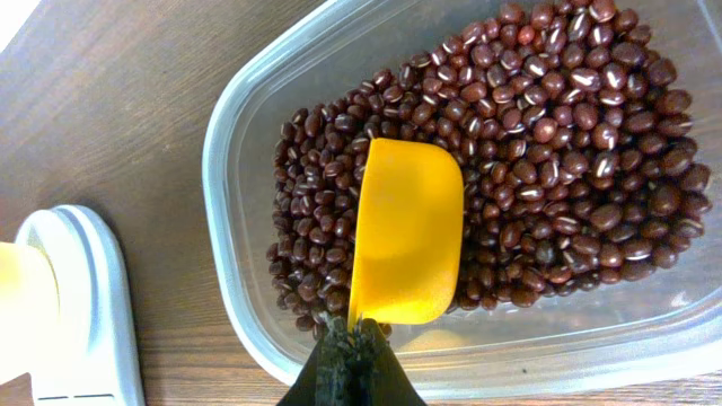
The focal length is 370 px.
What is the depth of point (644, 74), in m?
0.099
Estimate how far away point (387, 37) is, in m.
0.122
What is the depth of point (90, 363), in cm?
28.4
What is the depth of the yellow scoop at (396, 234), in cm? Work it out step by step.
Real span ≈ 3.2 cm
Endpoints: (357, 231), (460, 241)
Span in pixels = √((460 - 357)² + (241 - 231)²) = 103 px
Depth = focal length × real span / span in pixels = 370 × 3.2 / 103 = 11.5 cm
